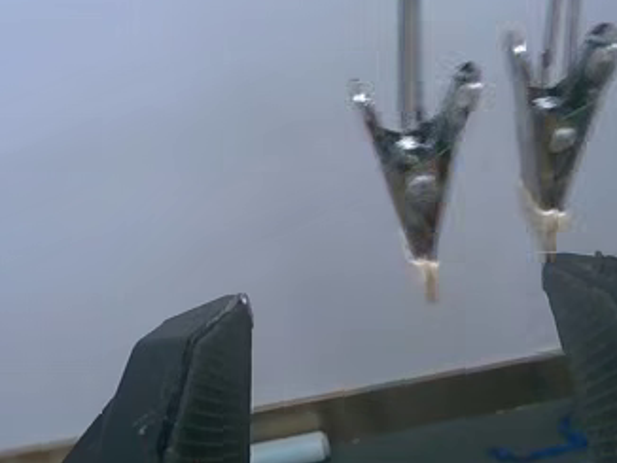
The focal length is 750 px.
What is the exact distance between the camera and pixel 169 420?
0.236ft

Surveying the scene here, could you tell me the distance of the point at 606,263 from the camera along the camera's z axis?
9.0 cm

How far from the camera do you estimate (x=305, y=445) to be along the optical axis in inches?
38.79

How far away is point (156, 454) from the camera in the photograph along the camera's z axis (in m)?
0.07
